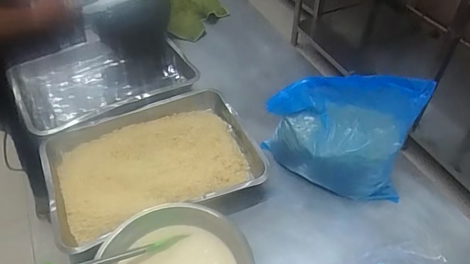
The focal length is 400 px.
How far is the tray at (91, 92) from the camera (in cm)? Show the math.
Endpoints: (17, 105), (180, 50)
Real size: about 41.3 cm
Apparent size = sqrt((180 - 17)^2 + (105 - 50)^2) = 172 px
Depth = focal length * real size / apparent size = 400 * 41.3 / 172 = 96.0 cm
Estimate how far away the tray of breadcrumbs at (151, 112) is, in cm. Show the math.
Endpoints: (51, 219), (266, 157)
Real size: about 43.4 cm
Apparent size = sqrt((266 - 51)^2 + (219 - 157)^2) = 224 px
Depth = focal length * real size / apparent size = 400 * 43.4 / 224 = 77.5 cm
